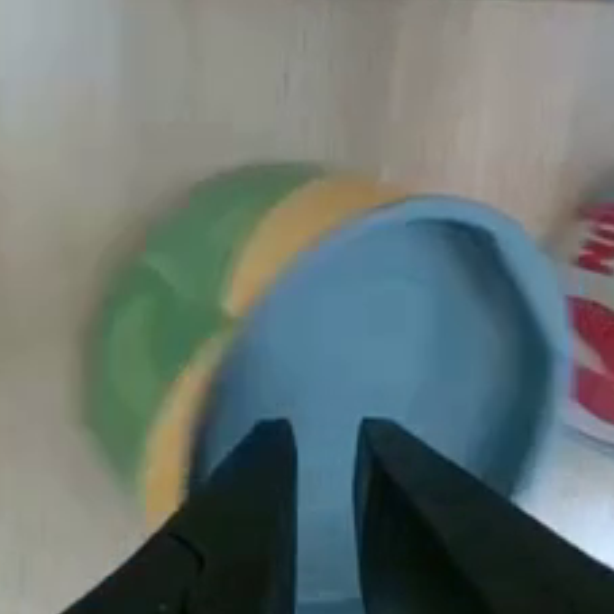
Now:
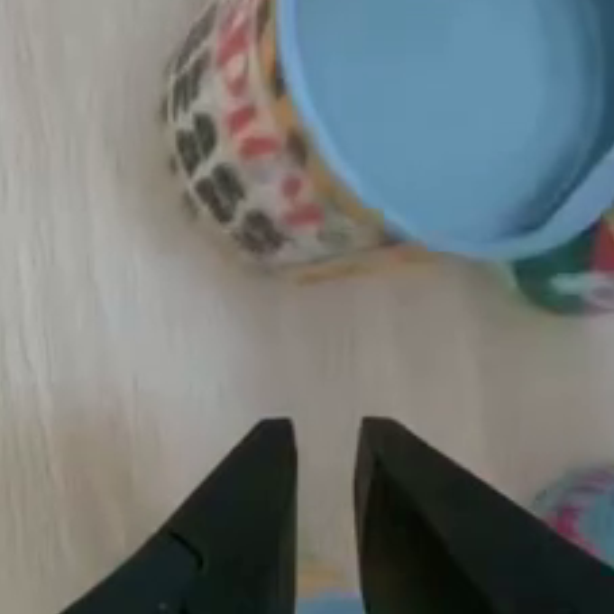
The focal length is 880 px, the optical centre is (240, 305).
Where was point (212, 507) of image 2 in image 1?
on the gripper
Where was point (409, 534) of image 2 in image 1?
on the gripper
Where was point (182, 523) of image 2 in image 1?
on the gripper
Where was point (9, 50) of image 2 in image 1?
out of view
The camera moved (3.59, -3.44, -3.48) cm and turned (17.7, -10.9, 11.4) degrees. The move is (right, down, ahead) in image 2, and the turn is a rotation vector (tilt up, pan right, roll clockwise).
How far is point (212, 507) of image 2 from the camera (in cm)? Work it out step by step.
Same point in image 1: it moves with the camera, so can't triangulate
Estimated depth ≈ 7.9 cm
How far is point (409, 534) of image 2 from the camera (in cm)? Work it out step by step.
Same point in image 1: it moves with the camera, so can't triangulate
Estimated depth ≈ 8.0 cm
